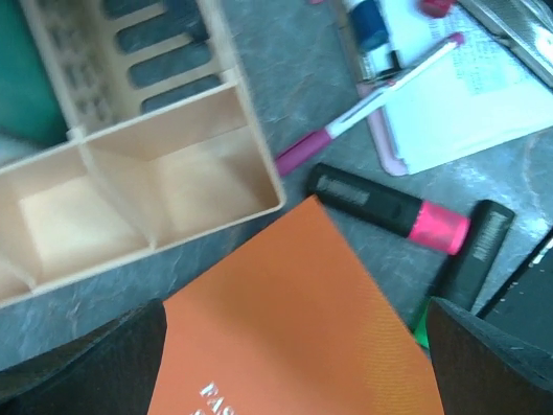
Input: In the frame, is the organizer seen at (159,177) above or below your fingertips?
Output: above
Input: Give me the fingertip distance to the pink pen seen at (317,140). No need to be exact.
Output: approx. 17 centimeters
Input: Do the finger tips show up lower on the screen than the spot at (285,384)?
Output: no
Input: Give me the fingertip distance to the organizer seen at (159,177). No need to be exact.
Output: approx. 19 centimeters
